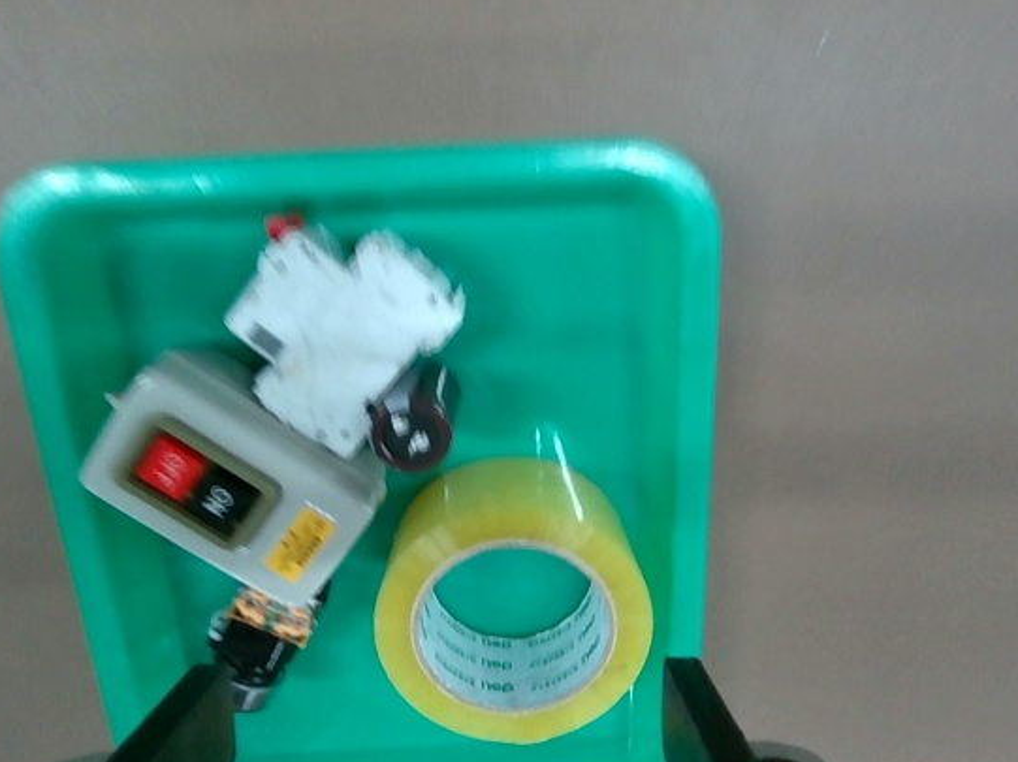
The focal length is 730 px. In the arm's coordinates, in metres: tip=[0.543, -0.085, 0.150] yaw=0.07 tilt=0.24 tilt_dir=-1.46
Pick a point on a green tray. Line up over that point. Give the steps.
Green tray: pixel (580, 249)
Going straight down, the gripper lands at: (468, 425)
Error right in the picture ≈ 0.046 m
Error up in the picture ≈ 0.074 m
Picture right, in the arm's axes = (cos(yaw), sin(yaw)) = (cos(0.07), sin(0.07)) = (0.998, 0.070)
Picture up, in the arm's axes = (-sin(yaw), cos(yaw)) = (-0.070, 0.998)
Move = error right × picture right + error up × picture up = 0.046 × (0.998, 0.070) + 0.074 × (-0.070, 0.998) = (0.041, 0.077) m
New position = tip + move = (0.543, -0.085) + (0.041, 0.077) = (0.584, -0.008) m
Length of the move = √(0.041² + 0.077²) = 0.087 m
Lined up already (within 0.02 m)? 0.087 ≥ 0.02, so no
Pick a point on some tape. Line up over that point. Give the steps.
Tape: pixel (514, 687)
Going straight down, the gripper lands at: (468, 425)
Error right in the picture ≈ 0.017 m
Error up in the picture ≈ -0.108 m
Picture right, in the arm's axes = (cos(yaw), sin(yaw)) = (cos(0.07), sin(0.07)) = (0.998, 0.070)
Picture up, in the arm's axes = (-sin(yaw), cos(yaw)) = (-0.070, 0.998)
Move = error right × picture right + error up × picture up = 0.017 × (0.998, 0.070) + (-0.108) × (-0.070, 0.998) = (0.025, -0.107) m
New position = tip + move = (0.543, -0.085) + (0.025, -0.107) = (0.568, -0.192) m
Length of the move = √(0.025² + (-0.107)²) = 0.110 m
Lined up already (within 0.02 m)? 0.110 ≥ 0.02, so no
